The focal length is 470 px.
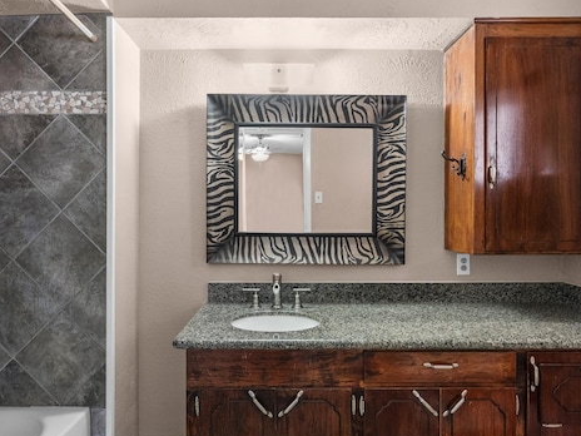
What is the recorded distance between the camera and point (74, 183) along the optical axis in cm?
204

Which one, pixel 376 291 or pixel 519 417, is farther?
pixel 376 291

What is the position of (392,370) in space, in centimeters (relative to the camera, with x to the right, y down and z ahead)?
(39, 58, 178)

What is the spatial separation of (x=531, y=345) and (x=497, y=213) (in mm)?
582

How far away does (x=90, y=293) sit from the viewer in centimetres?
204

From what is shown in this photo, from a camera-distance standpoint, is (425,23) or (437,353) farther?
(425,23)

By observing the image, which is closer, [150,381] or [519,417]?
[519,417]

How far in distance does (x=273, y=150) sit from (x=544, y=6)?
138cm

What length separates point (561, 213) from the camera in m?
2.07

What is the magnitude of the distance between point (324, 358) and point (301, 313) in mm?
462

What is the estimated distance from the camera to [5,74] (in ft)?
6.67

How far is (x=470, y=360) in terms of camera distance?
5.84 ft

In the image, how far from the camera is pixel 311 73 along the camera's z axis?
245 centimetres

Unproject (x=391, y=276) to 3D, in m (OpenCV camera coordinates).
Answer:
(0.53, 0.31, 2.47)

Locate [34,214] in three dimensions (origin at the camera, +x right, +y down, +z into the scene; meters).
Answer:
(-1.14, -0.01, 2.04)

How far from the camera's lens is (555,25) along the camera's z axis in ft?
6.72

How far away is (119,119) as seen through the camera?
212cm

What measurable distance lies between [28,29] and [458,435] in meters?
2.45

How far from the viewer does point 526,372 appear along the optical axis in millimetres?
1785

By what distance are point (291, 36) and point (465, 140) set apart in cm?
97

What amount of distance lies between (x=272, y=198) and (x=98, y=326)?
103cm
